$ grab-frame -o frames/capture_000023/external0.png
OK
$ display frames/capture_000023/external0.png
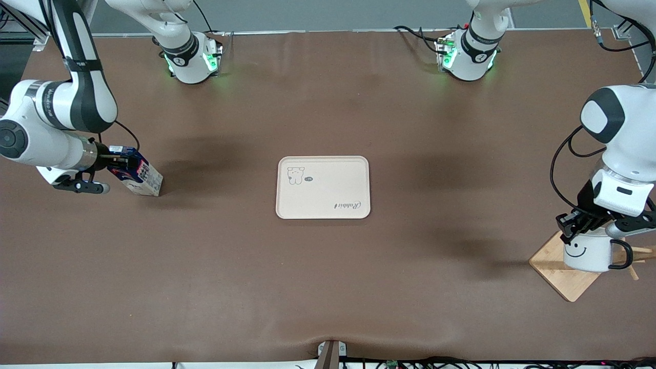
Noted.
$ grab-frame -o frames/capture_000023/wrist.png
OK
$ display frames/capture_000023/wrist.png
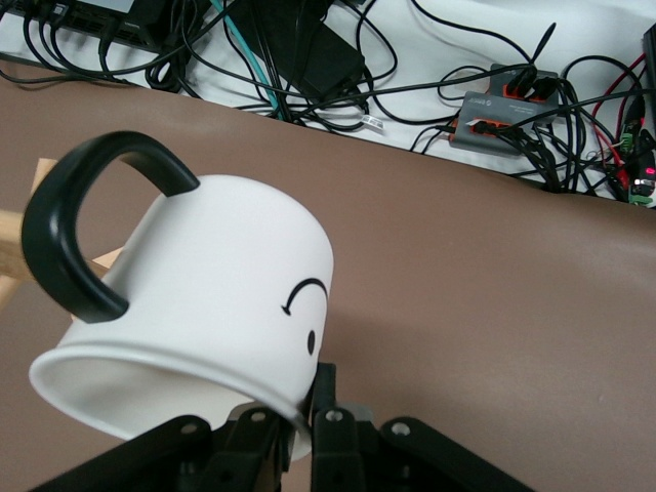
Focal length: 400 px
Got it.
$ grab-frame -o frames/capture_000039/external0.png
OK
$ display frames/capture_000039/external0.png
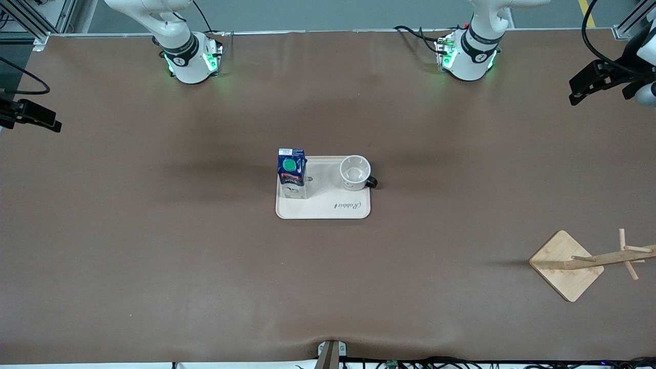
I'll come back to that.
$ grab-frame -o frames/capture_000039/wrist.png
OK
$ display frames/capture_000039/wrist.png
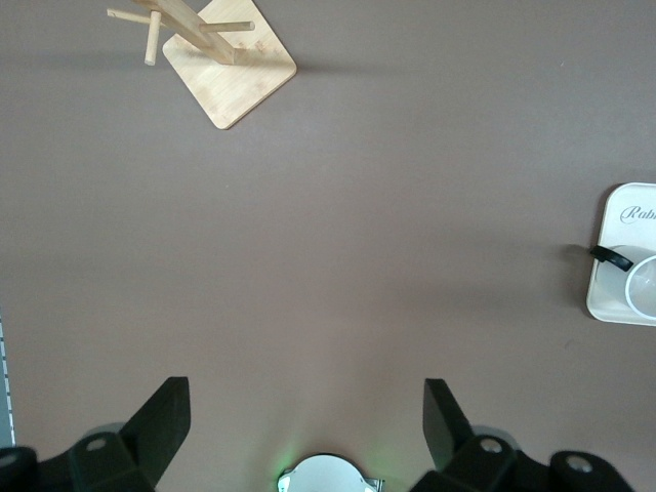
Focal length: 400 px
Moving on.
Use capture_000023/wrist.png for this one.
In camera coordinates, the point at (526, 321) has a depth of 46cm.
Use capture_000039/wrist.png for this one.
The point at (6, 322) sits 76cm from the camera.
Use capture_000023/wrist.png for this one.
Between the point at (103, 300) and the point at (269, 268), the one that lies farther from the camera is the point at (269, 268).
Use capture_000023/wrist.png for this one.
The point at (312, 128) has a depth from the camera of 53cm.
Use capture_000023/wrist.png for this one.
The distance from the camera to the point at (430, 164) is 51cm.
